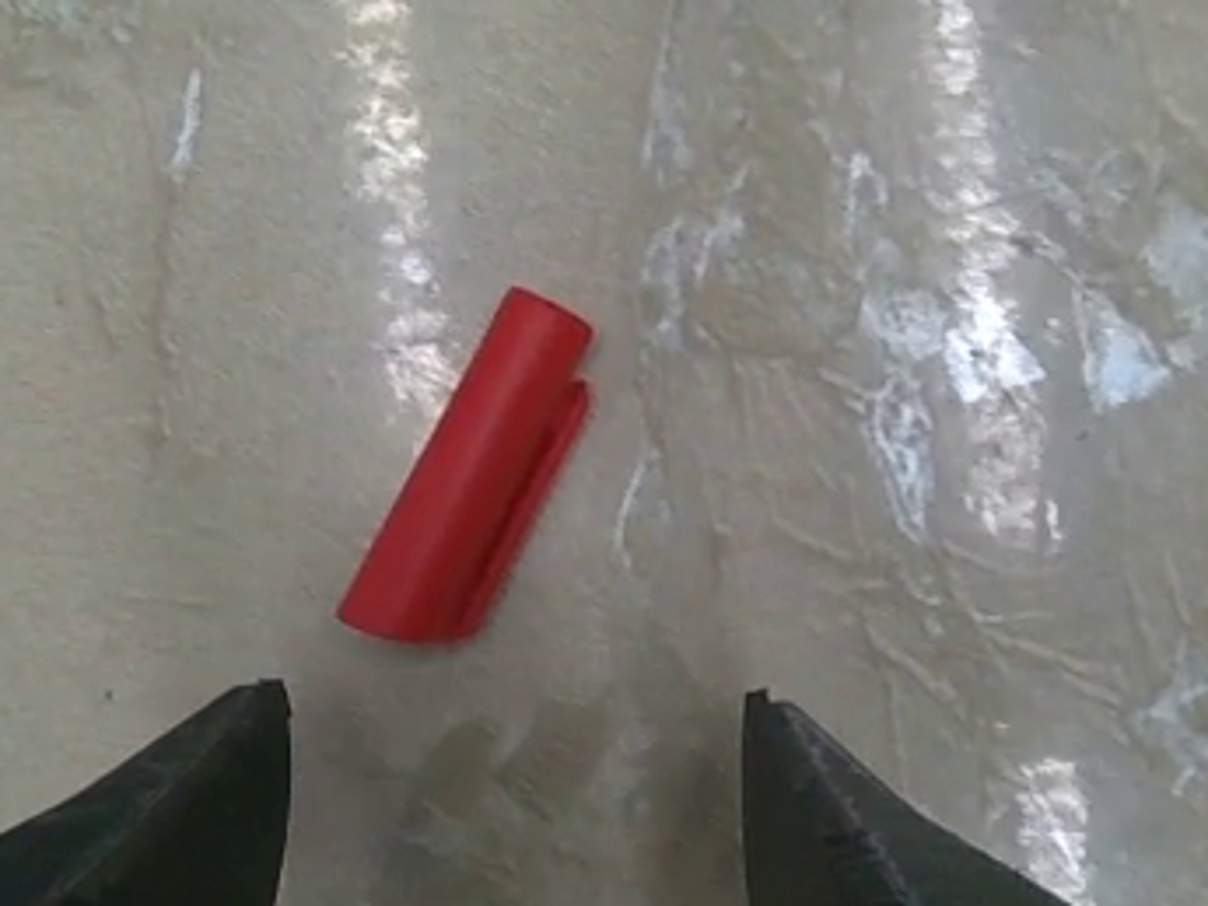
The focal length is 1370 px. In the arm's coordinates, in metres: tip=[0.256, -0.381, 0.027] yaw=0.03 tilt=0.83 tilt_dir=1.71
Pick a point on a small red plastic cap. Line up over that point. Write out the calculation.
Small red plastic cap: pixel (477, 487)
Where the gripper would land: (528, 715)
Offset right in the image ≈ -0.005 m
Offset up in the image ≈ 0.027 m
Image right, in the arm's axes = (cos(yaw), sin(yaw)) = (cos(0.03), sin(0.03)) = (1.000, 0.030)
Image up, in the arm's axes = (-sin(yaw), cos(yaw)) = (-0.030, 1.000)
Move = offset right × image right + offset up × image up = -0.005 × (1.000, 0.030) + 0.027 × (-0.030, 1.000) = (-0.006, 0.027) m
Target = tip + move = (0.256, -0.381) + (-0.006, 0.027) = (0.250, -0.354) m
Distance to move = √((-0.006)² + 0.027²) = 0.028 m
Lined up before moving (within 0.02 m)? 0.028 ≥ 0.02, so no
